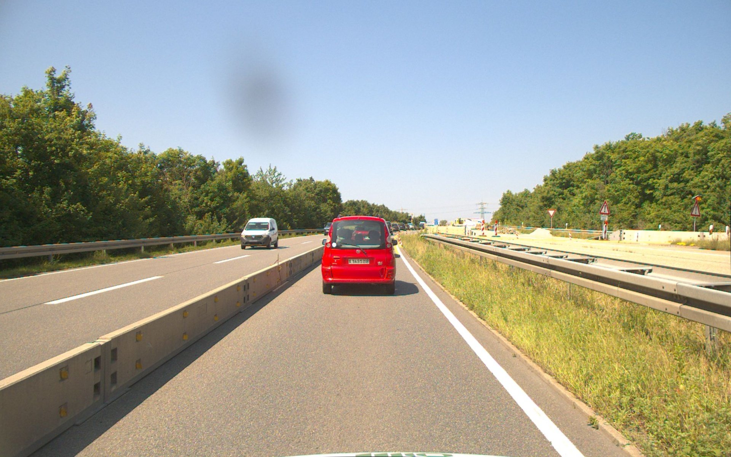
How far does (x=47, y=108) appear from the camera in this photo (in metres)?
25.3

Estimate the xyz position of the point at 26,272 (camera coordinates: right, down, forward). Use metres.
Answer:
(-10.00, 1.33, 17.80)

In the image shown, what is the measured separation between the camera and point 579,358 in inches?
236

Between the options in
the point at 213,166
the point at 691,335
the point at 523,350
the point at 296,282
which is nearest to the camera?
the point at 691,335

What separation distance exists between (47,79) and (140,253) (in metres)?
8.92

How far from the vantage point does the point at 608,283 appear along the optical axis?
7435 mm

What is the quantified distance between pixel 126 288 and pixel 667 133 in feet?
216

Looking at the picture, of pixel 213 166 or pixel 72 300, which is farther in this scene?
pixel 213 166

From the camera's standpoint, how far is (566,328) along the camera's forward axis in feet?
22.8

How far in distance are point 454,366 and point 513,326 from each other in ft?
5.46

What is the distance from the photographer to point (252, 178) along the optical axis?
214ft

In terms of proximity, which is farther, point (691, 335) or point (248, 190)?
point (248, 190)

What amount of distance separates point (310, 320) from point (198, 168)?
4683cm

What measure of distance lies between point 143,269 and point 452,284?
36.8 ft

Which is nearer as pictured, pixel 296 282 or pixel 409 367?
pixel 409 367

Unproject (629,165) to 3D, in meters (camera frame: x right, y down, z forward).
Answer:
(29.62, -6.42, 70.43)

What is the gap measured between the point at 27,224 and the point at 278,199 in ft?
166

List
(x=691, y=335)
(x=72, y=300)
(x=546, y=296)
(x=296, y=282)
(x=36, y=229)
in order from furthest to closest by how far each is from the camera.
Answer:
(x=36, y=229) > (x=296, y=282) > (x=72, y=300) > (x=546, y=296) > (x=691, y=335)

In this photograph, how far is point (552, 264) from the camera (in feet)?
31.9

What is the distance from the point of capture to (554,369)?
244 inches

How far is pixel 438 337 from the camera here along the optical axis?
835cm

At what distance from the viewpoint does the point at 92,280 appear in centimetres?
1606

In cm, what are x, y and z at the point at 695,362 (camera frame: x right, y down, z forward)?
(280, 113, 530)
